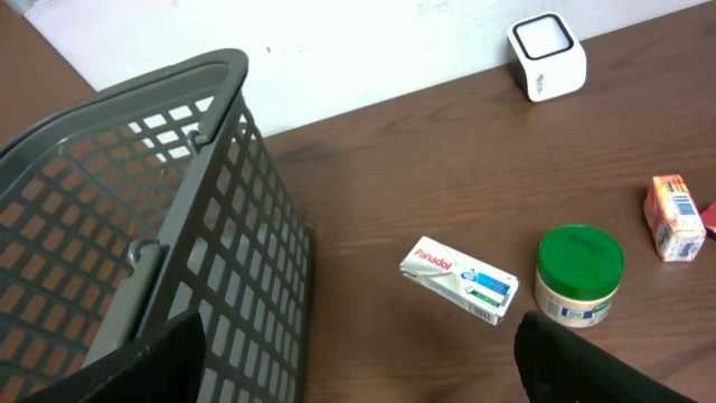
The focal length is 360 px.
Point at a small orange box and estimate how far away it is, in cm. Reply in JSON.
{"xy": [669, 208], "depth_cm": 35.0}
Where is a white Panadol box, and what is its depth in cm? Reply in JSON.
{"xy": [463, 279], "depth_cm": 38.8}
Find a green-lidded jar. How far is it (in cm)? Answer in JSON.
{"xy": [580, 262], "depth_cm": 30.7}
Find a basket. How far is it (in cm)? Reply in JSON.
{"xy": [148, 211], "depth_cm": 47.4}
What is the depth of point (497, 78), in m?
0.65
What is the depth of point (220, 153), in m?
0.26
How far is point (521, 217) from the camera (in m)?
0.45
